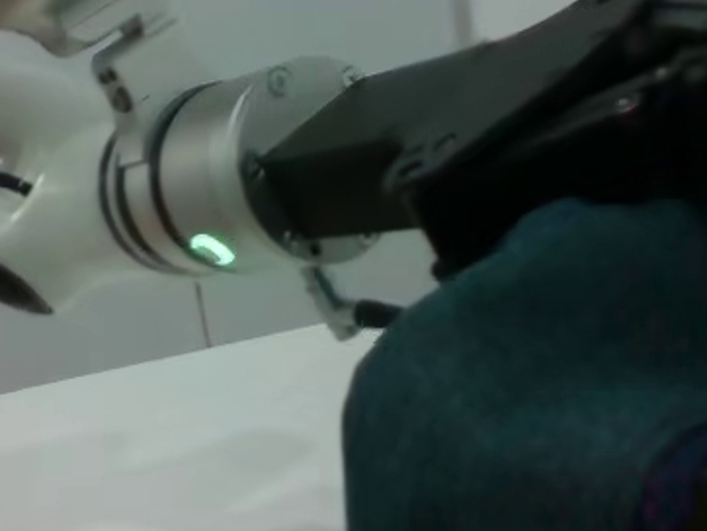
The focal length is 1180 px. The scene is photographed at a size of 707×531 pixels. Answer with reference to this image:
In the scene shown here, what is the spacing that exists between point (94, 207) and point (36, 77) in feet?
0.268

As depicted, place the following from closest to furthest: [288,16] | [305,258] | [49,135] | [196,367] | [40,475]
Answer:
[305,258] → [49,135] → [40,475] → [196,367] → [288,16]

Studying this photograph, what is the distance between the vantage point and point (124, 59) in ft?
1.273

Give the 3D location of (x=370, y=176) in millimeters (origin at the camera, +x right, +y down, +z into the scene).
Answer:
(4, -23, 302)

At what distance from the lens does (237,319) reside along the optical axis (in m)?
1.431

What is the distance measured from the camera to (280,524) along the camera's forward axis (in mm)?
543

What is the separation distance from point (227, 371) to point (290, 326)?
2.346ft

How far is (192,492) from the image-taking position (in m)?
0.585

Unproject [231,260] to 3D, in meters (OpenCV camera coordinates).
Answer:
(-0.038, -0.001, 0.370)

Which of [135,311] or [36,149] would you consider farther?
[135,311]

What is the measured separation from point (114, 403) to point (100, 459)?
7.9 cm

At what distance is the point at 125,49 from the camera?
389 mm

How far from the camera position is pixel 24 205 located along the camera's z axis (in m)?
0.451

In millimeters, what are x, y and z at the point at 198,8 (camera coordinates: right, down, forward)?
(-176, -291, 1323)

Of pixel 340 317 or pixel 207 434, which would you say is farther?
pixel 207 434

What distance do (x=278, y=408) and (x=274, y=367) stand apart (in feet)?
0.197

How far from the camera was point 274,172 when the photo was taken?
1.110 feet

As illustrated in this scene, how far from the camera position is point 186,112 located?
14.71 inches

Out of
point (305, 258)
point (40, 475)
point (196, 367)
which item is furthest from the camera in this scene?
point (196, 367)

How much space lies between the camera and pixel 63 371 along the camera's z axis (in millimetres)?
1426

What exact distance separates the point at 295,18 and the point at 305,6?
0.017 metres

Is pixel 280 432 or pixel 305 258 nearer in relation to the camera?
pixel 305 258
